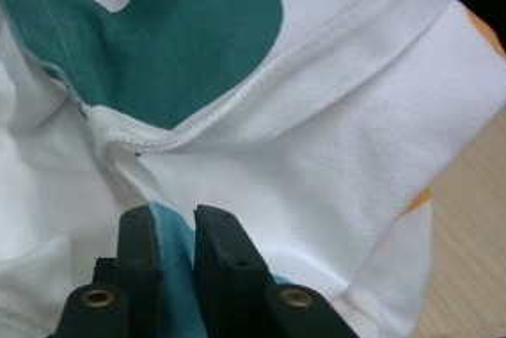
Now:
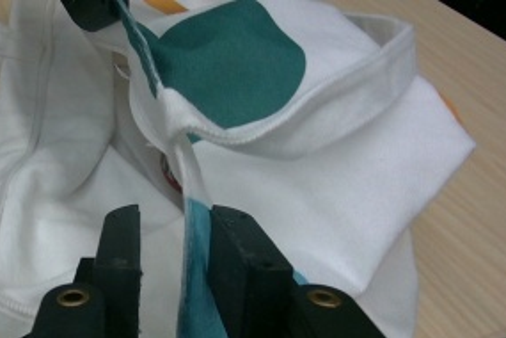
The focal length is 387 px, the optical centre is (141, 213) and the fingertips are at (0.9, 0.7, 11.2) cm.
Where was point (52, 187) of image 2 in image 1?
[13, 116]
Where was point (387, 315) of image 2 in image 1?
[393, 302]
